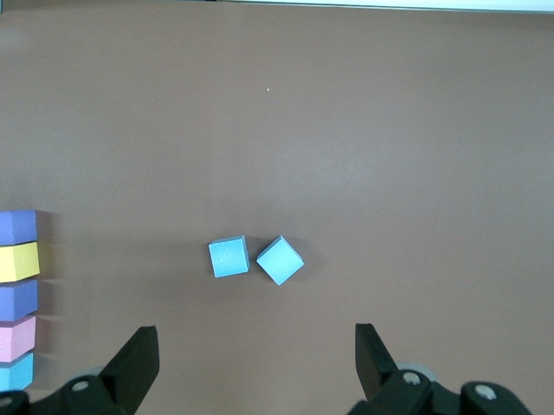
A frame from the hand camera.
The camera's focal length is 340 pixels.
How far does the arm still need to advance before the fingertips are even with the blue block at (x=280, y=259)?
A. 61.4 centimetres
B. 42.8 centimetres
B
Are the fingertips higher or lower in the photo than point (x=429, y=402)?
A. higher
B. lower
A
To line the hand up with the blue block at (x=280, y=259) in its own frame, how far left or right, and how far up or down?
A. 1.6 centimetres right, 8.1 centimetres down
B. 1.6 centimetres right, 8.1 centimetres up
A
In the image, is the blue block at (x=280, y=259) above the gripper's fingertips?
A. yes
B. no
A
